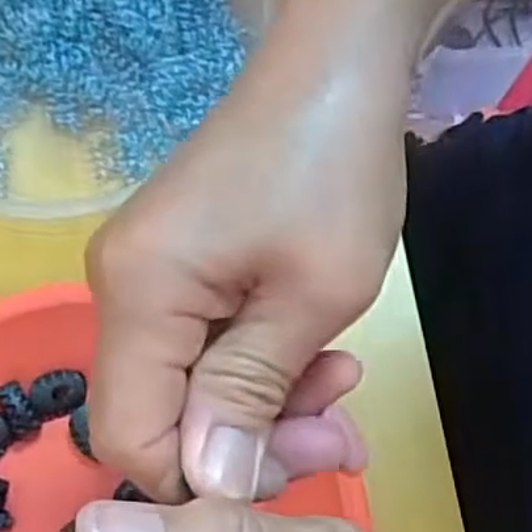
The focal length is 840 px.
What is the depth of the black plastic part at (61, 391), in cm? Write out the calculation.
Endpoints: (28, 393), (86, 393)
Actual size ≈ 2.3 cm
Size in pixels = 86 − 28 = 58 px
Depth = focal length × actual size ÷ size in pixels = 840 × 2.3 ÷ 58 = 33.3 cm
